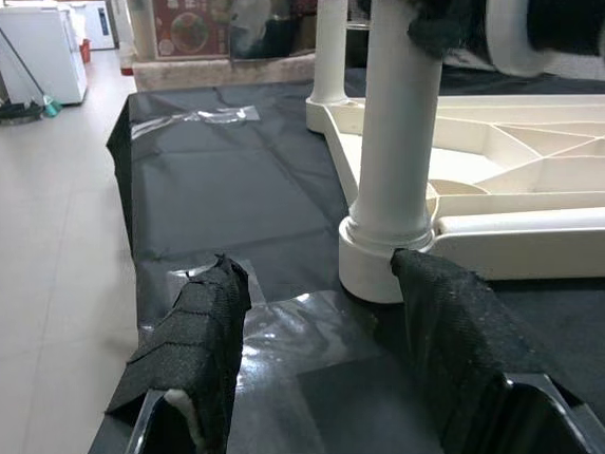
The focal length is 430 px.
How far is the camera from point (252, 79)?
113.4 cm

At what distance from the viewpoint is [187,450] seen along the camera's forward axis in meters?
0.064

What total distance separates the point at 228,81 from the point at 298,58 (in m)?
0.201

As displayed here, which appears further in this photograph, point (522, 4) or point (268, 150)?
point (268, 150)

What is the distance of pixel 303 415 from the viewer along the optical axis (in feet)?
0.582

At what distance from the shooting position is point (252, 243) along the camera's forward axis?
298 millimetres

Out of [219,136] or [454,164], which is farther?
[219,136]

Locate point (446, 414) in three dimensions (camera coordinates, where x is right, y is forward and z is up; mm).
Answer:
(25, 75, -33)

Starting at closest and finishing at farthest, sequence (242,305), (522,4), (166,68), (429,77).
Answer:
(242,305)
(522,4)
(429,77)
(166,68)

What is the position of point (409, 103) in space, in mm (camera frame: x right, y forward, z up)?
(48, 194, 55)

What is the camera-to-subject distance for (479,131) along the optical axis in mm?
435

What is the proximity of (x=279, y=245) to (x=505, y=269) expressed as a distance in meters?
0.142

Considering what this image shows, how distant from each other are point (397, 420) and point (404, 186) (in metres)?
0.108

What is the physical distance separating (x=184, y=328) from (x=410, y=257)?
2.27 inches

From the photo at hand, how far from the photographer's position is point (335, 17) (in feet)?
1.510

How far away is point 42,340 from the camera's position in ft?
3.787

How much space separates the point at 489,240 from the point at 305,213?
141 millimetres

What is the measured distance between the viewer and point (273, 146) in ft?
1.569

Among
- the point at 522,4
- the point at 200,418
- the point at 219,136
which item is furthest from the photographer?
the point at 219,136

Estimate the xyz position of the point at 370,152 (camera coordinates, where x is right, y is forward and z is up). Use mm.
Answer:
(34, 215, 37)

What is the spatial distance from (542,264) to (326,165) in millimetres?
226

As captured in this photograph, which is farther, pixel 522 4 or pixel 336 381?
pixel 336 381

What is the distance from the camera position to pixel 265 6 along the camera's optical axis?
108.8cm
